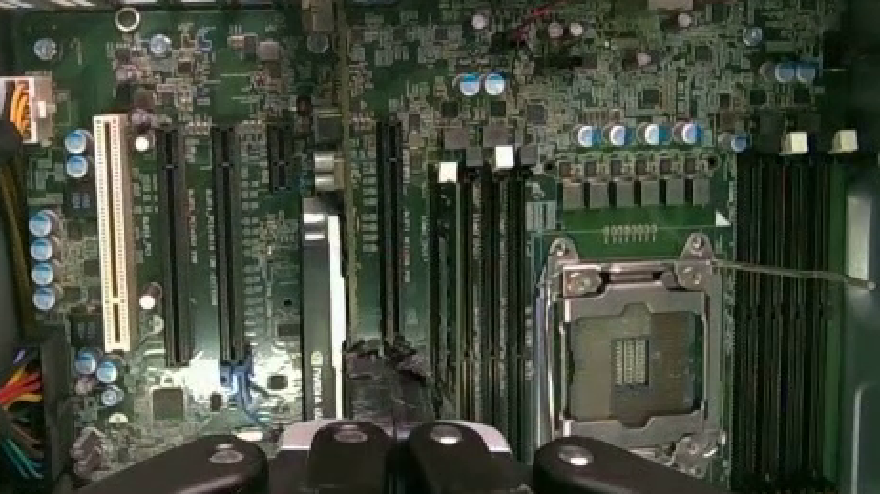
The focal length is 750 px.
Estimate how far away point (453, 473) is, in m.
0.097
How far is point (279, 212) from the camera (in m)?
0.286
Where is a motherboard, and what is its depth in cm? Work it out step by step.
Pixel: (470, 184)
Edge pixels: (31, 215), (743, 223)
Span in the image = √((743 − 31)² + (223 − 215)²) = 712 px
Real span ≈ 27.4 cm
Depth = focal length × real span / span in the image = 750 × 27.4 / 712 = 28.9 cm
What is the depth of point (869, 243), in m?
0.295
